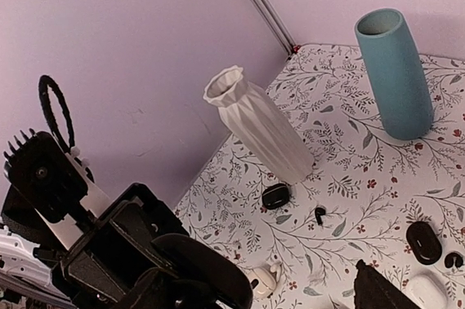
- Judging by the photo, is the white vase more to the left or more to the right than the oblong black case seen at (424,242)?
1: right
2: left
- 2
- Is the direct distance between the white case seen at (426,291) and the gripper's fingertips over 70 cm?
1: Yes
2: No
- 2
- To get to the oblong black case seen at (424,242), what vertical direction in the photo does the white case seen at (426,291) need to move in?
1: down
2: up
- 2
